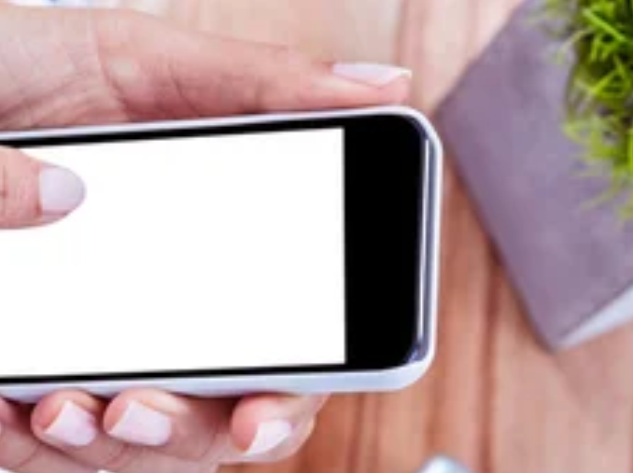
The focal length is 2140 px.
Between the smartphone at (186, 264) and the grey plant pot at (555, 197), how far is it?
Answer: 0.111 m
